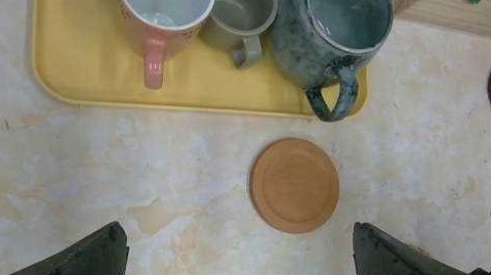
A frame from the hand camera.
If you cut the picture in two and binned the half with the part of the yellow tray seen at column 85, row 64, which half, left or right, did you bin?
left
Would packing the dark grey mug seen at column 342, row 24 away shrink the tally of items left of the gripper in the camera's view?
no
